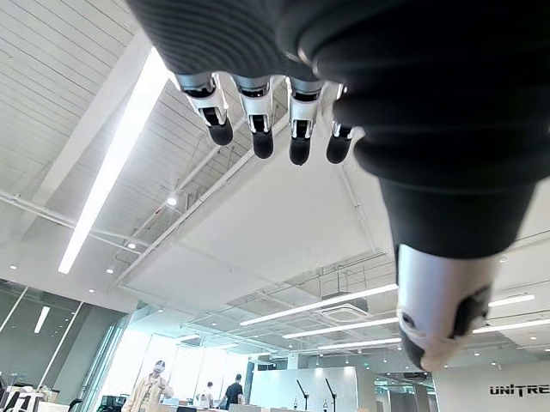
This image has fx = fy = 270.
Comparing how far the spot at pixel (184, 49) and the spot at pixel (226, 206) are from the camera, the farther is the spot at pixel (226, 206).
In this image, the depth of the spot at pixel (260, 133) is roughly 17 cm.
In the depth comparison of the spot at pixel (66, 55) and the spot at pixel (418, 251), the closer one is the spot at pixel (418, 251).
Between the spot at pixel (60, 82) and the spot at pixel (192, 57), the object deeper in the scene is the spot at pixel (60, 82).
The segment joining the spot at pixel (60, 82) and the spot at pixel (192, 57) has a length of 307 cm.
